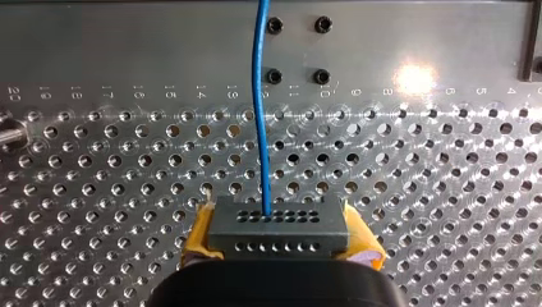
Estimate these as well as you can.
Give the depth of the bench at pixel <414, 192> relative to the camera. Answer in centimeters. 27 cm.
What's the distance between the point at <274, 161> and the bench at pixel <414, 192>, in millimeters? Estimated: 100 mm.
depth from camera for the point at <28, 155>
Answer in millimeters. Depth: 259 mm.
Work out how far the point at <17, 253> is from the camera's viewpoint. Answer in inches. Approximately 11 in.
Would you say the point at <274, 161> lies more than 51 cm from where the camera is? no
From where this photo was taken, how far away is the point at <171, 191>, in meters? It's 0.27 m away.
